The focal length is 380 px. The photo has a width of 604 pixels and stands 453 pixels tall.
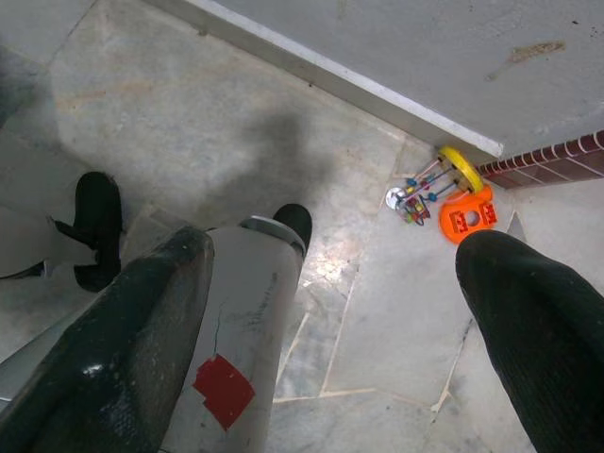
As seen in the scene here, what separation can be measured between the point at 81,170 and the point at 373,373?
58.8cm

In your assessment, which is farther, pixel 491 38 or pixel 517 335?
pixel 491 38

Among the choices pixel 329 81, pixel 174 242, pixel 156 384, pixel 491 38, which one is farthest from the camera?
pixel 329 81

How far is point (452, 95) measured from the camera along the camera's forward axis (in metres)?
0.457

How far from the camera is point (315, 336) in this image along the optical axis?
63.2 cm

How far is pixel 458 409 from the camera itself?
2.072ft

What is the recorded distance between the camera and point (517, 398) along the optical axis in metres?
0.076

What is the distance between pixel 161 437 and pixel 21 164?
72.1cm

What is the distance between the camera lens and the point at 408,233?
0.610m

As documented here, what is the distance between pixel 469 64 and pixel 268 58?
1.041 ft

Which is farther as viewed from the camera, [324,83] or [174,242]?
[324,83]

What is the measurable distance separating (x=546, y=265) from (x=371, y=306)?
1.865ft

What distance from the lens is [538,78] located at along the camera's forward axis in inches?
13.75

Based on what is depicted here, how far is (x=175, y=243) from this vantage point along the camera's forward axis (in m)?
0.088

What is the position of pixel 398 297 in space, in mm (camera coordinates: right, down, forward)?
(162, 124, 617)

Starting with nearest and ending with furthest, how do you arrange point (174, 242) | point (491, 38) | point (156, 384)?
point (156, 384)
point (174, 242)
point (491, 38)

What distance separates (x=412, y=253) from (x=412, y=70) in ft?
0.941

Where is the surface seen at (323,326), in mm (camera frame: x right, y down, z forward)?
(40, 174, 631)

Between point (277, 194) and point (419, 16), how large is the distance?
33.9 centimetres

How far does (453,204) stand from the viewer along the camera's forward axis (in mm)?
600

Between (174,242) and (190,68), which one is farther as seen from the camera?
(190,68)

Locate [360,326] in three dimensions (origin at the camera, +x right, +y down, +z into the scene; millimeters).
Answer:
(102, 173, 627)

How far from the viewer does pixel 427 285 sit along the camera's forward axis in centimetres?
61.2
